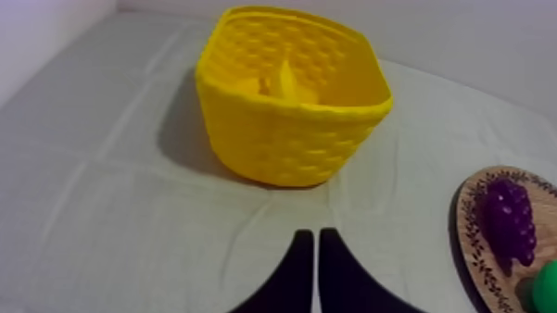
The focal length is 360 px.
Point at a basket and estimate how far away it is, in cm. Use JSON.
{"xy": [284, 139], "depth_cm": 32.9}
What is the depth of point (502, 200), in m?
0.387
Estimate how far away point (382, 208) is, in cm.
40.3
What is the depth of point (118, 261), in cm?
28.3
